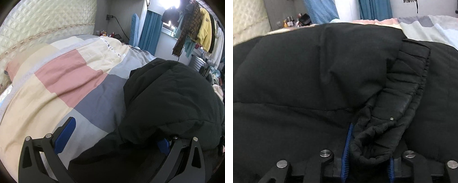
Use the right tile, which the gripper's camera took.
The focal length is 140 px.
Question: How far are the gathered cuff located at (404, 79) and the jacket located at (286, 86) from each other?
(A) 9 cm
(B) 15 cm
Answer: (A)

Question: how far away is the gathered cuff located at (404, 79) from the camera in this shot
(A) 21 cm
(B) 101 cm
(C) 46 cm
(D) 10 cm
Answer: (D)

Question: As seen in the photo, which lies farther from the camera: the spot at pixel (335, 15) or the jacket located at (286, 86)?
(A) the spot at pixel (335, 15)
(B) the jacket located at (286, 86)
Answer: (A)

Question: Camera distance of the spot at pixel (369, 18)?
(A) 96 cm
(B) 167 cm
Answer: (B)

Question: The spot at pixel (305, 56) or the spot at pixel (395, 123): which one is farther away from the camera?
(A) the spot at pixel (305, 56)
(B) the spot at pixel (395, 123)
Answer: (A)

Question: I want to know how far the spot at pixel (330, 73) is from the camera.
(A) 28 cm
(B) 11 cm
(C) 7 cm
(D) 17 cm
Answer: (B)

